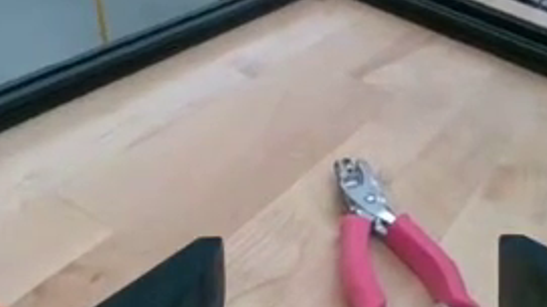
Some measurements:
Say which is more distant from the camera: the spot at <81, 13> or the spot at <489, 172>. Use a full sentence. Between the spot at <81, 13> and the spot at <489, 172>, the more distant from the lens is the spot at <81, 13>.
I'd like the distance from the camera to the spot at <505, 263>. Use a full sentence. The depth at the spot at <505, 263> is 10.1 centimetres.
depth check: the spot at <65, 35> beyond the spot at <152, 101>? yes
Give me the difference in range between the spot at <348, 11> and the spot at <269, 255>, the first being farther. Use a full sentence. From the camera, the spot at <348, 11> is more distant than the spot at <269, 255> by 29.6 centimetres.
